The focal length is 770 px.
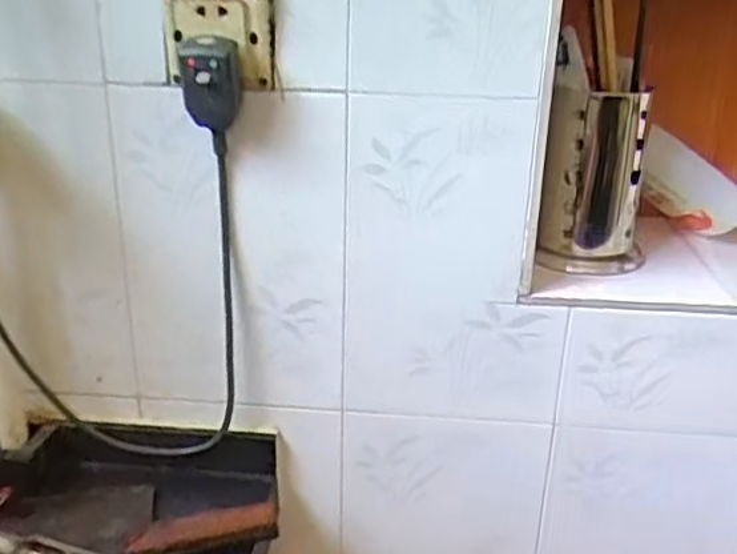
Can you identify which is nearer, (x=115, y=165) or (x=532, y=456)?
(x=115, y=165)

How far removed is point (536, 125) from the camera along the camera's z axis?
2.065 feet

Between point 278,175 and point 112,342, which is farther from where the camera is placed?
point 112,342

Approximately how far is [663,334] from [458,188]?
22.6 cm

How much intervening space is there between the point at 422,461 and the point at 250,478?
0.17 meters

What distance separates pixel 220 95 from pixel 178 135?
6.3cm

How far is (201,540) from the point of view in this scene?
63.2 centimetres

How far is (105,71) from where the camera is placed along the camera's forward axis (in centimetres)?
63.1

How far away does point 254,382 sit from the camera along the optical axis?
28.71 inches

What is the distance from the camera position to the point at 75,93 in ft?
2.07

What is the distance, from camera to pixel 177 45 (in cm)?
61.4

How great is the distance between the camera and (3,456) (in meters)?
0.70

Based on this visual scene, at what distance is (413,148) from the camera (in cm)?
63.1

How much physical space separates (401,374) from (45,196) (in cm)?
35.5

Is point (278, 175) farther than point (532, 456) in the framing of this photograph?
No

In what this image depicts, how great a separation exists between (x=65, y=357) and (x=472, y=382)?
389 mm

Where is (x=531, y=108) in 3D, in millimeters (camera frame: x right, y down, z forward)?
(130, -134, 612)

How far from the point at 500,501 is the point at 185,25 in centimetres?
52.6

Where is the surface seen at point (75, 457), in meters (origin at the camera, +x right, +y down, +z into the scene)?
(-0.274, 0.169, 0.718)

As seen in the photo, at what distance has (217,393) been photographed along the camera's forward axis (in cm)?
73.2

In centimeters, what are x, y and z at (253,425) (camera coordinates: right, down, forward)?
(-11.2, 14.4, 74.7)
